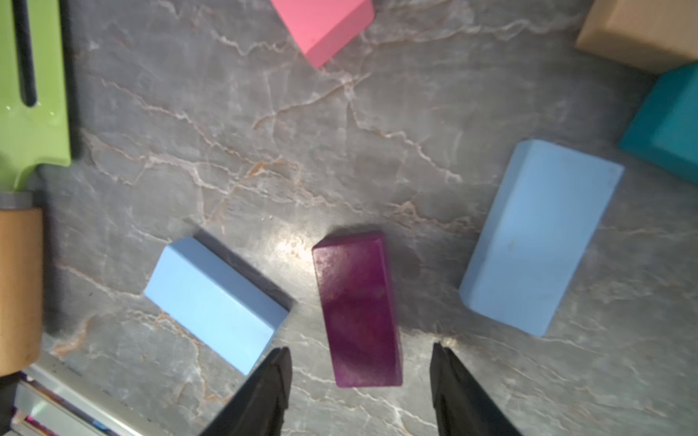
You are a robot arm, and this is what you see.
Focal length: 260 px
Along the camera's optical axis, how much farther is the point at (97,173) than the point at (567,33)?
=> 4.7 cm
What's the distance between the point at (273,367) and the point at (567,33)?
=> 14.5 cm
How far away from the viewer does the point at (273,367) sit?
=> 8.4 cm
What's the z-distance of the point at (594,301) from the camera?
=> 10.0 cm
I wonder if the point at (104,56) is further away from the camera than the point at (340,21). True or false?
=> True
